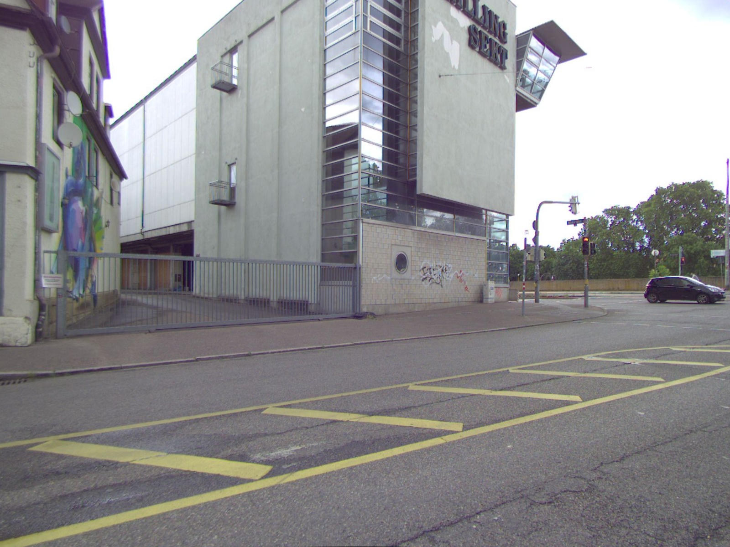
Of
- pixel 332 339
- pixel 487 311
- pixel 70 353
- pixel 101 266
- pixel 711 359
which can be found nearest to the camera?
pixel 711 359

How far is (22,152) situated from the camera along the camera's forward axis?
9.48 meters

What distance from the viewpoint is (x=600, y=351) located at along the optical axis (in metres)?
8.63

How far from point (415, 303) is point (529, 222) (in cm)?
1065

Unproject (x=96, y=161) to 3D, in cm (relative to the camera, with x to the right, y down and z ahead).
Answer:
(-1081, -435, 1802)

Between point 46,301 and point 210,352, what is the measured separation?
197 inches

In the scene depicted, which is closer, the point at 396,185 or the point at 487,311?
the point at 487,311

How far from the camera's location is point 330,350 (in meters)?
9.23

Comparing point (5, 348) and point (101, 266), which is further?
point (101, 266)

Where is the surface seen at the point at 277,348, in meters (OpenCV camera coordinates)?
(-1.89, 1.58, 9.74)

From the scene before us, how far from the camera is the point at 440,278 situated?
21.5 metres

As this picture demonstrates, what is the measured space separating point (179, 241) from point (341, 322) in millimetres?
30042

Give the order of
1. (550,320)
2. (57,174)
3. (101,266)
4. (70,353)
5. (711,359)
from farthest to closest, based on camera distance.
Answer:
(101,266)
(550,320)
(57,174)
(70,353)
(711,359)

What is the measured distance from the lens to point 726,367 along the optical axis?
23.9ft

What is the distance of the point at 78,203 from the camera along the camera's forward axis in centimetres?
1466

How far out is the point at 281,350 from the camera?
9.57m

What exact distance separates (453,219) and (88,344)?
1696 cm

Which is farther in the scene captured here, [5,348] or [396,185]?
[396,185]

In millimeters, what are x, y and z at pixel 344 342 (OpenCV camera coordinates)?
(-489, 1585, 10723)

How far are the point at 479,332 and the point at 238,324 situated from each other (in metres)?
6.83

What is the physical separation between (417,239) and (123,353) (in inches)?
542

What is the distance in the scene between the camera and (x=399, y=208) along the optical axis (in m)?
19.3

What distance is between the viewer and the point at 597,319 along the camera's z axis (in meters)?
15.0
